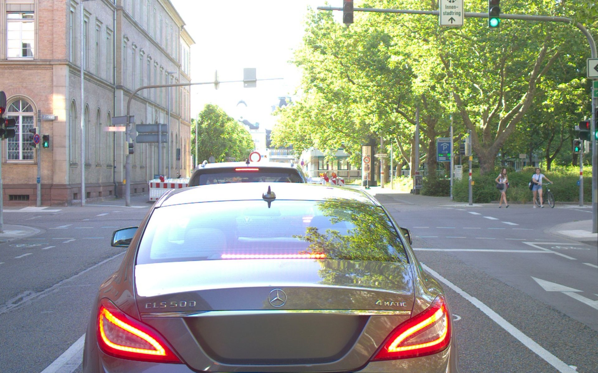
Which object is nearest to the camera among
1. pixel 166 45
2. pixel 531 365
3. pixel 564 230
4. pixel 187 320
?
pixel 187 320

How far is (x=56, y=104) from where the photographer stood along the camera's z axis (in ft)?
145

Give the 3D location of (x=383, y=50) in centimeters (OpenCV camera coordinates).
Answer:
(537, -815, 6601)

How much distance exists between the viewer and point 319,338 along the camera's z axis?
4.63 metres

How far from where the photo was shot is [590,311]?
1193 centimetres

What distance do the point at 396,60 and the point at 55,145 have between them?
90.4 feet

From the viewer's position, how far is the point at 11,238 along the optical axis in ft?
80.7

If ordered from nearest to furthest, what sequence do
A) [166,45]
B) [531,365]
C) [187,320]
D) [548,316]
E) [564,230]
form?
[187,320], [531,365], [548,316], [564,230], [166,45]

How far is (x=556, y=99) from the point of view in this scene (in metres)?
60.2

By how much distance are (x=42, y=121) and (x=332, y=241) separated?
40679 millimetres

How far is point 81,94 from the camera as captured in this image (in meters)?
45.6

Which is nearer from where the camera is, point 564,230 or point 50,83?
point 564,230

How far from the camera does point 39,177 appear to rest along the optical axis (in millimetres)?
44390

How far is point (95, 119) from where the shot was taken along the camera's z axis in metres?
49.5

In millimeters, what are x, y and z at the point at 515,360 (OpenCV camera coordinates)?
(1776, 1435, 8676)

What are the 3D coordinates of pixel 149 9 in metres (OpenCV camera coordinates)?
(-8.86, -10.34, 63.90)

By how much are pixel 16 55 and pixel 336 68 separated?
99.8 ft

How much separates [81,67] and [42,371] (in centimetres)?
3826

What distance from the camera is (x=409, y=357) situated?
4.63 m

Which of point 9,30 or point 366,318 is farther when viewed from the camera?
point 9,30

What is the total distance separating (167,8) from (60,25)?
2869 centimetres

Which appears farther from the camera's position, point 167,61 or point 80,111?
point 167,61

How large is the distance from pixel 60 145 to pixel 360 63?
30.7m
